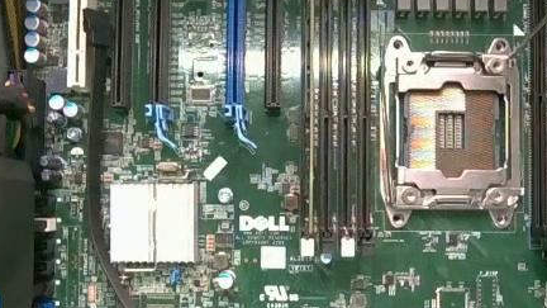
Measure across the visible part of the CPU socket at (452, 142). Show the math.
Actual size ≈ 8.3 cm
Opposite edges: (452, 52), (452, 208)
Apparent size = 208 - 52 = 156 px
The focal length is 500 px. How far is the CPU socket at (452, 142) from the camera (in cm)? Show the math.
Distance from the camera = focal length * actual size / apparent size = 500 * 8.3 / 156 = 26.6 cm
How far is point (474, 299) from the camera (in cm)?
26.7
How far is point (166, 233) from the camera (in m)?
0.260
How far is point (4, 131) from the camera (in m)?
0.257
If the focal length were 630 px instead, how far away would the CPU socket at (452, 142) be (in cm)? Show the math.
Distance from the camera = focal length * actual size / apparent size = 630 * 8.3 / 156 = 33.5 cm
